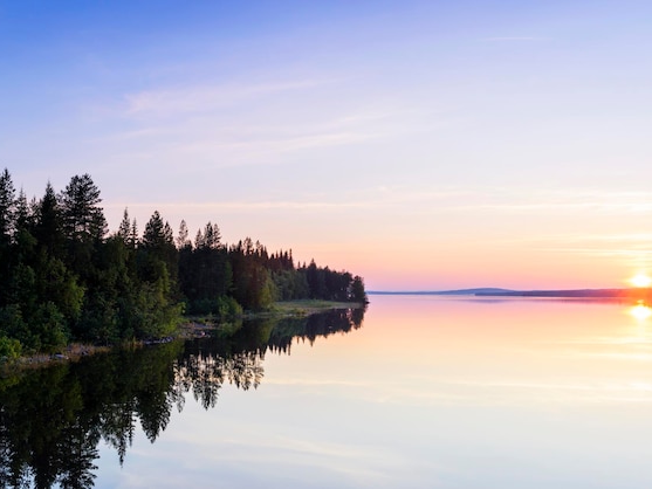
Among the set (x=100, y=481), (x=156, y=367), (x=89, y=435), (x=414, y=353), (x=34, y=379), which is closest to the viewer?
(x=100, y=481)

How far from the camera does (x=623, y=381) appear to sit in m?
41.3

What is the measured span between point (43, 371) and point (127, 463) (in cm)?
2388

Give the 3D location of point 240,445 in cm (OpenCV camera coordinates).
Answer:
(-364, 855, 2556)

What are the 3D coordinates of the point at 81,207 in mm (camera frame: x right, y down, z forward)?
(-26175, -3944, 63984)

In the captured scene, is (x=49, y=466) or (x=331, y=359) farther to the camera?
(x=331, y=359)

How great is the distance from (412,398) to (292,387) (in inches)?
337

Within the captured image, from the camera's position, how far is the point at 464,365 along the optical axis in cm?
4880

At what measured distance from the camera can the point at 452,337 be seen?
75.7 metres

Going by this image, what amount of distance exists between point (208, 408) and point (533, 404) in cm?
1805

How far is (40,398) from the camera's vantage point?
33.7 meters

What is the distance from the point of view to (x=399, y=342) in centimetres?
6993

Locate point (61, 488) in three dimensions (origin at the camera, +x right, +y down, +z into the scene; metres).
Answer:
(-8.69, 8.02, 19.64)

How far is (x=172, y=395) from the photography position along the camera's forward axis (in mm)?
36384

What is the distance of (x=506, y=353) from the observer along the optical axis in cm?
5754

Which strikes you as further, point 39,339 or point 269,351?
point 269,351

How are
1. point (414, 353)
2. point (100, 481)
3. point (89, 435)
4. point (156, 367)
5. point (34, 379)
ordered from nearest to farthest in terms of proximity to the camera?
point (100, 481)
point (89, 435)
point (34, 379)
point (156, 367)
point (414, 353)

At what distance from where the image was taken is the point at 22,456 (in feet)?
75.1

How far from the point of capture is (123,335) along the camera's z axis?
63512mm

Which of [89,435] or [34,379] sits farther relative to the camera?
[34,379]

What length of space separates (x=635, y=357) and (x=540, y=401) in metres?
26.5

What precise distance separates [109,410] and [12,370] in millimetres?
15032

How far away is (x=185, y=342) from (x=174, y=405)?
37.4 meters
